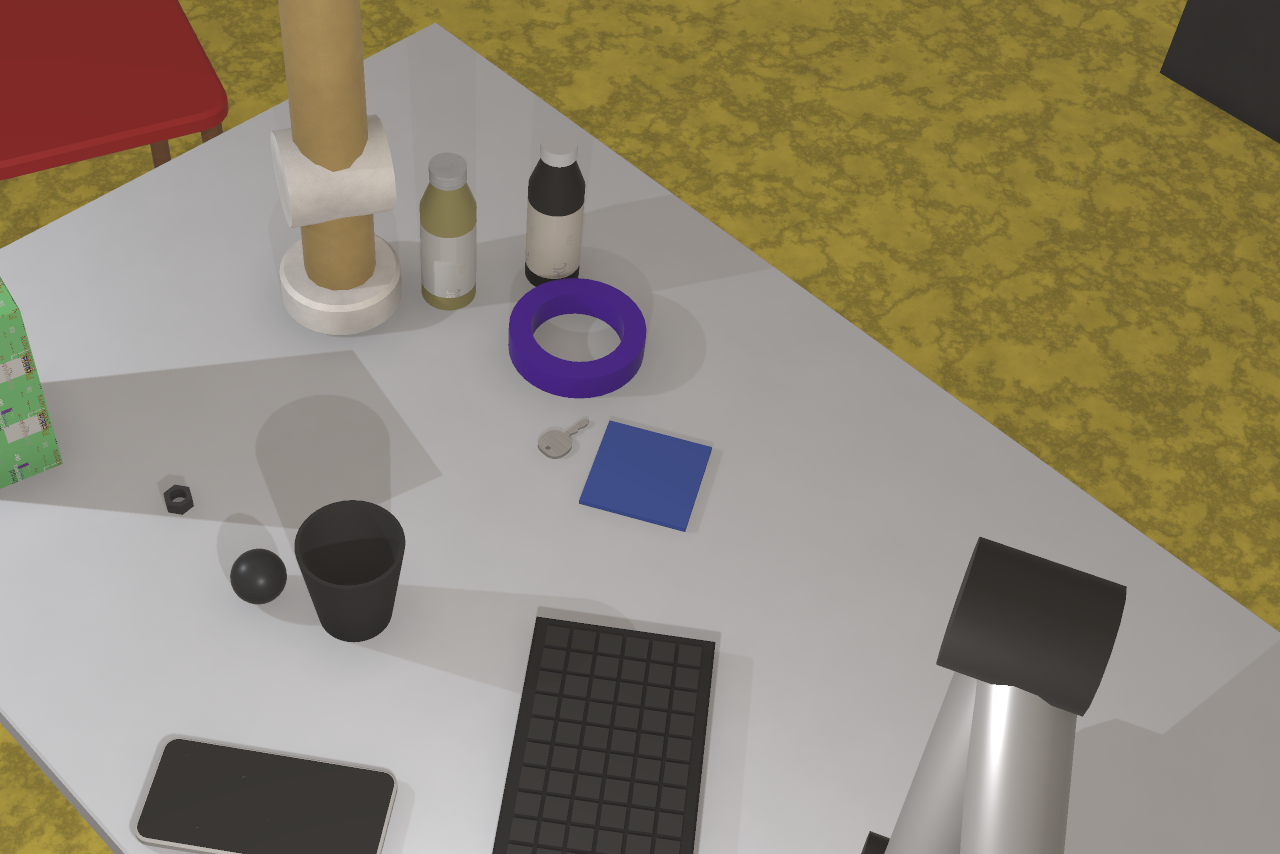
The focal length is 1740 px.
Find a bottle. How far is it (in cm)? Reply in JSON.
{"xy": [555, 211], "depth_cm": 140.5}
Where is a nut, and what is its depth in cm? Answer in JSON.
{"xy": [175, 494], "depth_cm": 130.3}
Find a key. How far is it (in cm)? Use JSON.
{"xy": [559, 441], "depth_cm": 136.7}
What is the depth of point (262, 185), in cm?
153.1
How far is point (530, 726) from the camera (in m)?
1.19
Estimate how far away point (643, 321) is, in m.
1.43
